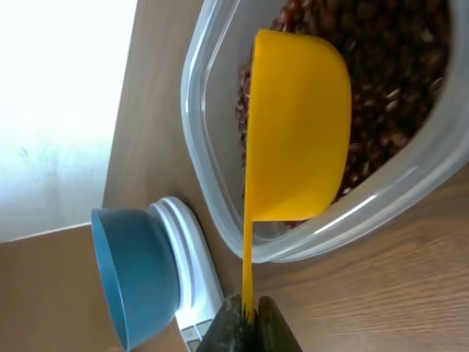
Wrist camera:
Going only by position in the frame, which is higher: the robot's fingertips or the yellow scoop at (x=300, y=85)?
The yellow scoop at (x=300, y=85).
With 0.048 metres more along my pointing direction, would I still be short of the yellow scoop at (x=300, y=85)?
No.
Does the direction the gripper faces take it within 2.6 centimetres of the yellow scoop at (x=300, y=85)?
No.
